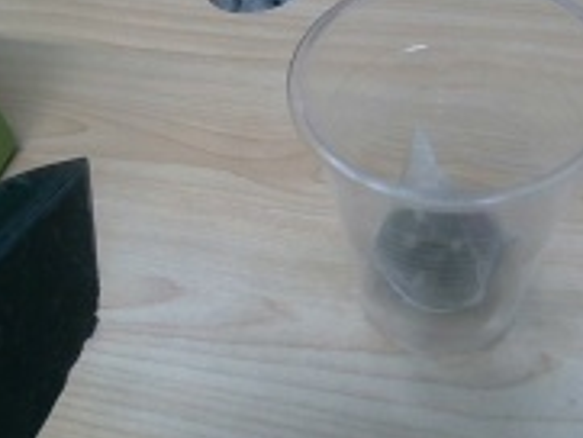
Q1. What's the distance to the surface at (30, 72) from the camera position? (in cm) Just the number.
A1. 31

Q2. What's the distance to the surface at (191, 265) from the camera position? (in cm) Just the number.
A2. 24

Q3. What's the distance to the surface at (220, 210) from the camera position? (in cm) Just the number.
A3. 25

